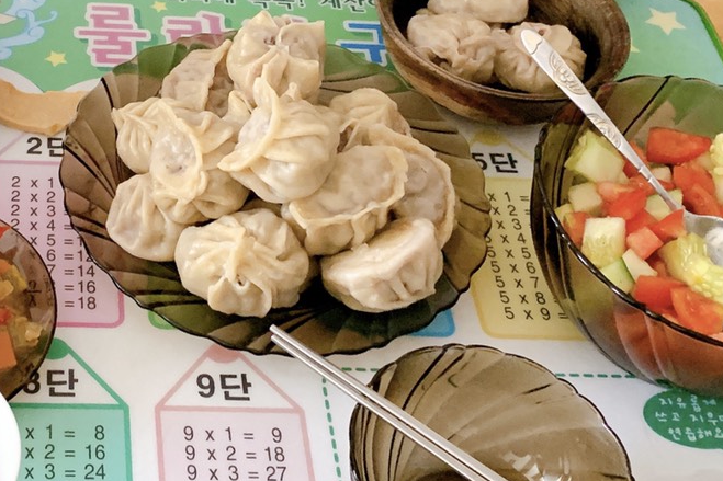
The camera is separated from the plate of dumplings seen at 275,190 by 71.8 cm.
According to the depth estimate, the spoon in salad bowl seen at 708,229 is 76.2 cm from the camera.
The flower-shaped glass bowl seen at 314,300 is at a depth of 73.1 cm.
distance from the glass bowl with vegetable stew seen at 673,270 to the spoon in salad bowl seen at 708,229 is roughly 3.6 cm
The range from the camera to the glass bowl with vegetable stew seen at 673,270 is 74.1 cm.
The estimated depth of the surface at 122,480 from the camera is 68.3 cm.
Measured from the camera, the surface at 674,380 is 72.2 cm away.
